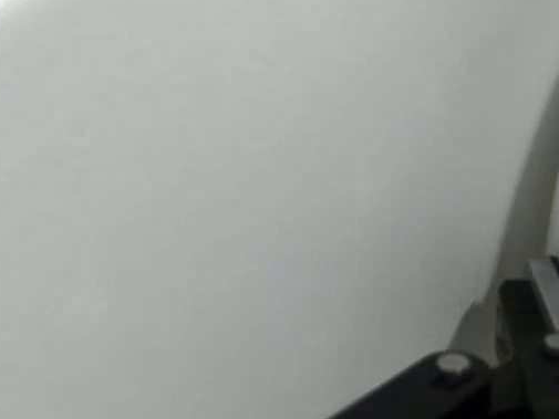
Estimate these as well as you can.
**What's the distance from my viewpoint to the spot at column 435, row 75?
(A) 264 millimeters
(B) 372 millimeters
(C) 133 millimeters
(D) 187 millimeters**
(C) 133 millimeters

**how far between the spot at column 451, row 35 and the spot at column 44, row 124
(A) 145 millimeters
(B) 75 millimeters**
(B) 75 millimeters

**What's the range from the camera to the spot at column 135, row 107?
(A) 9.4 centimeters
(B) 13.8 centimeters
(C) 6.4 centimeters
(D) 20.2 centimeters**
(A) 9.4 centimeters

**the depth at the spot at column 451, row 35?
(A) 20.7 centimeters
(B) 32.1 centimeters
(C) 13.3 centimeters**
(C) 13.3 centimeters

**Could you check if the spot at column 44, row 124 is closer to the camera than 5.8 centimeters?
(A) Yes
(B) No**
(B) No

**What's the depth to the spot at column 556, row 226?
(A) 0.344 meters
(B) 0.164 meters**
(B) 0.164 meters

